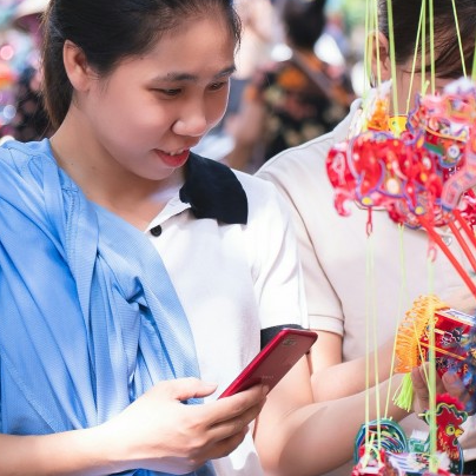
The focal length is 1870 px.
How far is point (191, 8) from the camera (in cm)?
186.4
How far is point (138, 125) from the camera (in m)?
1.837
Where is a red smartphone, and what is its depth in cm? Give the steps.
Position in the image: (273, 361)
Opposite edges: (220, 396), (313, 331)
Size in pixels = sqrt((313 - 220)**2 + (396 - 331)**2) = 113 px
Actual size ~ 10.8 cm
Distance from the camera = focal length * actual size / size in pixels = 1870 * 10.8 / 113 = 178.7 cm
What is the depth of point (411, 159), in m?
1.532
